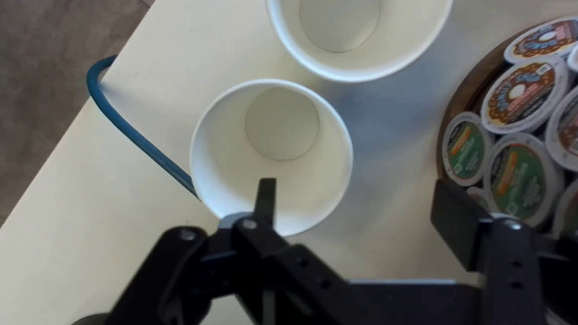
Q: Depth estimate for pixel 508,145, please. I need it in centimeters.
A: 20.2 cm
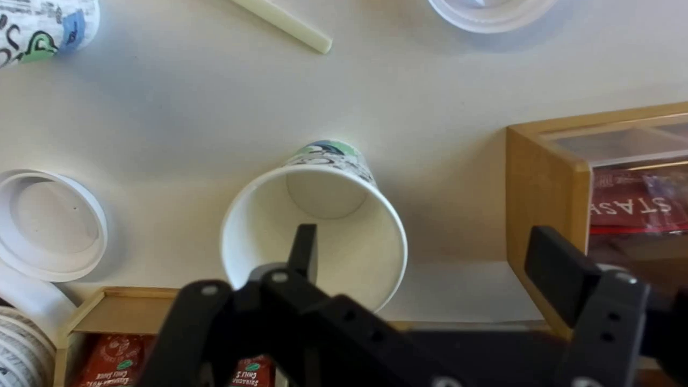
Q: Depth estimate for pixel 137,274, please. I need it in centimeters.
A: 33.0 cm
